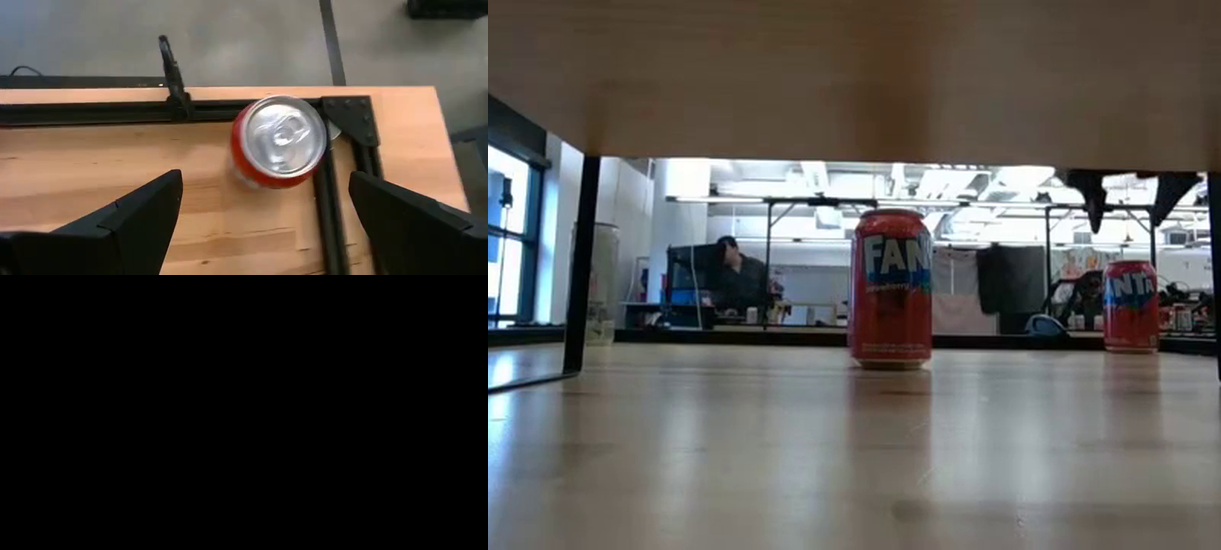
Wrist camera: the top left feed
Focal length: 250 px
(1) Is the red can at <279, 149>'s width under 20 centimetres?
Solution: yes
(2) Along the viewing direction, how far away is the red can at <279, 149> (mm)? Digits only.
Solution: 218
